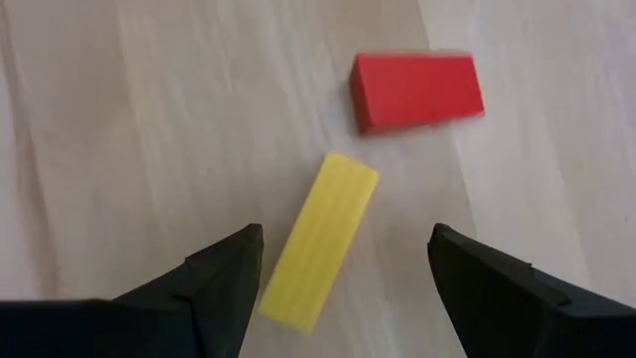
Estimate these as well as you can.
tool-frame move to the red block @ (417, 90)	right 3.0 cm, up 4.3 cm and forward 4.3 cm
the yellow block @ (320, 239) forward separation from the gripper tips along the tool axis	1.9 cm
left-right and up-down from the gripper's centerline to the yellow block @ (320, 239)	left 1.1 cm and down 1.3 cm
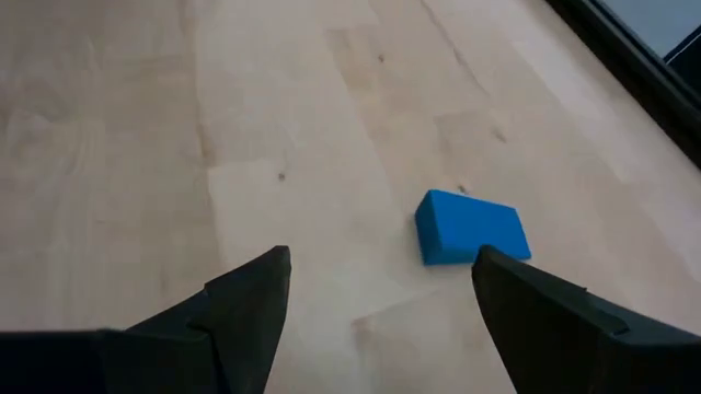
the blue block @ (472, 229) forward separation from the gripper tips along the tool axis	5.8 cm
